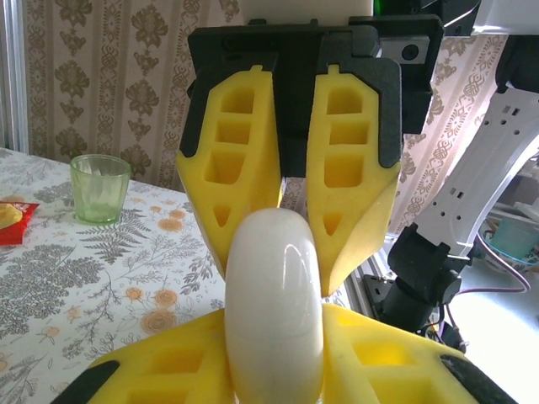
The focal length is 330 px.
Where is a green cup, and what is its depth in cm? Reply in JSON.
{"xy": [99, 188], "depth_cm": 47.2}
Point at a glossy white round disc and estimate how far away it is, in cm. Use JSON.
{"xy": [274, 304], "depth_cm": 6.1}
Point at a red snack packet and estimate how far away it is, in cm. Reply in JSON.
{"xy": [10, 217], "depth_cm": 43.9}
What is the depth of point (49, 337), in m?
0.325
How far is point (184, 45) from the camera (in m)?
0.620
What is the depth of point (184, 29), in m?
0.609
